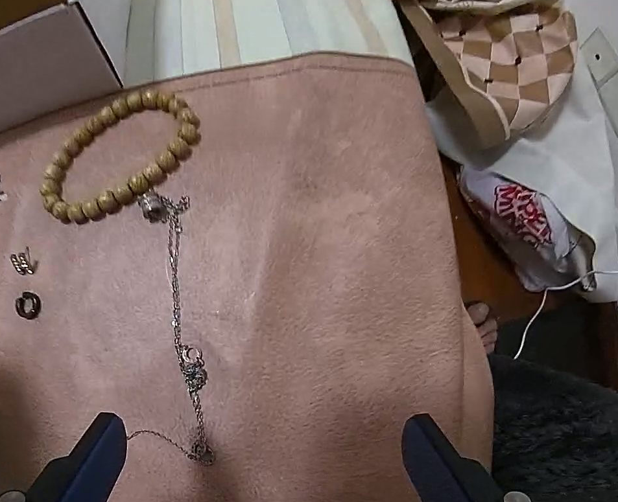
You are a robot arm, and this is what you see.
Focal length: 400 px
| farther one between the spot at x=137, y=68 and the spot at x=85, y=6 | The spot at x=137, y=68. |
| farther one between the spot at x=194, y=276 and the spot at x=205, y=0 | The spot at x=205, y=0. |
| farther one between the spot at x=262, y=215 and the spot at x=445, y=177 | The spot at x=445, y=177. |
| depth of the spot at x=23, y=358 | 15 cm. |
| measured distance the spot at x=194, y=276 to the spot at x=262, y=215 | 4 cm. |
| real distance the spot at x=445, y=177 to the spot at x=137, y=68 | 58 cm. |
